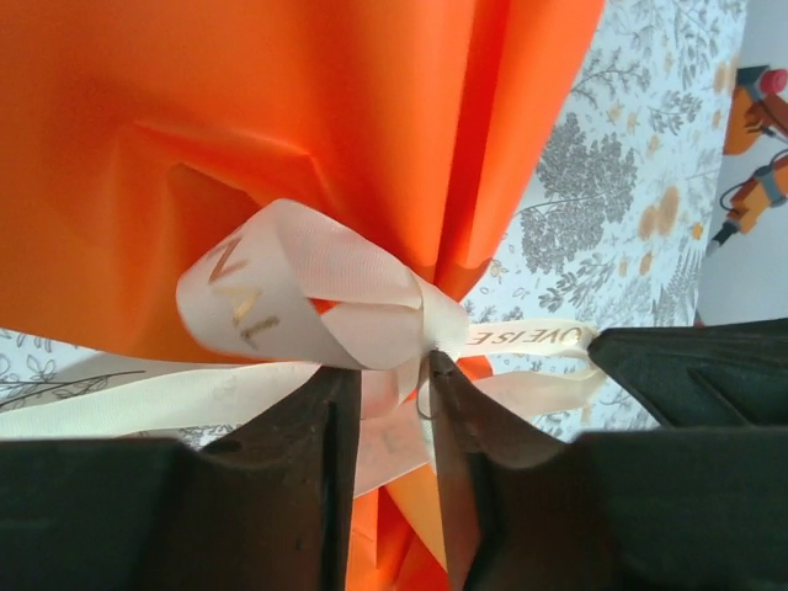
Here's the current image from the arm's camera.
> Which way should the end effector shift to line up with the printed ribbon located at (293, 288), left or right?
Left
